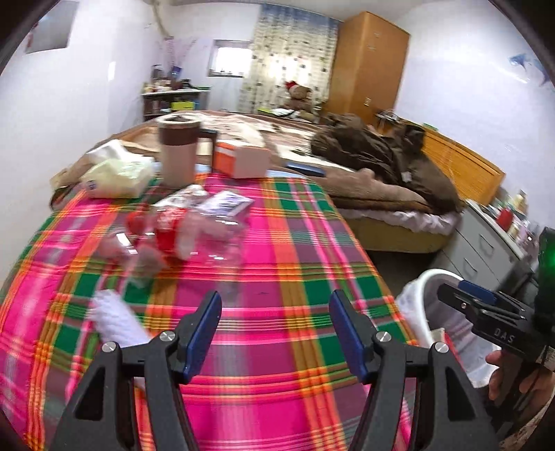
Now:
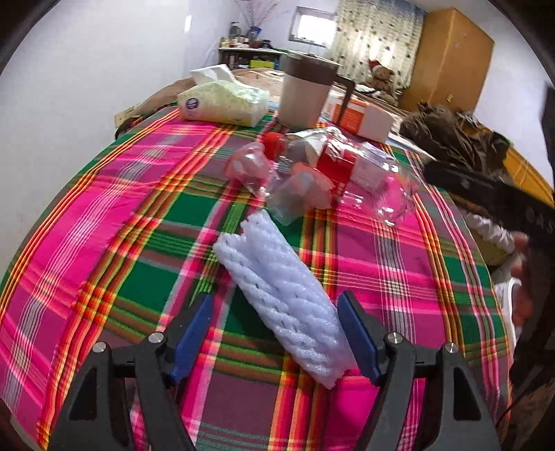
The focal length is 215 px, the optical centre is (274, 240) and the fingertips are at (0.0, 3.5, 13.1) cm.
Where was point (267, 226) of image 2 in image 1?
[109, 300]
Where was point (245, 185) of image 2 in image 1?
[116, 261]
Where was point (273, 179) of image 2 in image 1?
[132, 255]
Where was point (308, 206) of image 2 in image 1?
[152, 272]
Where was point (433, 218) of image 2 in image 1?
[299, 245]
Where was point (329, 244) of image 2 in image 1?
[172, 297]
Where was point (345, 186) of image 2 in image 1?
[176, 250]
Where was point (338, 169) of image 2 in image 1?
[169, 237]
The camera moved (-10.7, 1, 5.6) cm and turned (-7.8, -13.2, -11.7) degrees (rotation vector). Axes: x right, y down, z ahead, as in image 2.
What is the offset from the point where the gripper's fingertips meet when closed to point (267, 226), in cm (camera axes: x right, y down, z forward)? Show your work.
In image 1: (109, 300)
Lens distortion: too large to triangulate
Depth ≈ 12.0 cm
Right of the camera = (x − centre x) × depth / focal length = (267 − 274) × 12.0 / 215 = -0.4 cm
Down from the camera = (y − centre y) × depth / focal length = (226 − 240) × 12.0 / 215 = -0.8 cm
Offset = (right, down, depth) − fingertips = (-0.4, -0.8, 12.0) − (0.0, 3.5, 13.1) = (-0.4, -4.3, -1.1) cm
Would the fingertips close on that exact spot? no
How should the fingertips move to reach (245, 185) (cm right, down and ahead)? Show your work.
In image 1: (116, 261)
Lens distortion: too large to triangulate
Depth ≈ 18.3 cm
Right of the camera ≈ -2.6 cm
Down from the camera ≈ -4.8 cm
Offset = (right, down, depth) − fingertips = (-2.6, -4.8, 18.3) − (0.0, 3.5, 13.1) = (-2.6, -8.3, 5.2) cm
Would the fingertips close on that exact spot? no
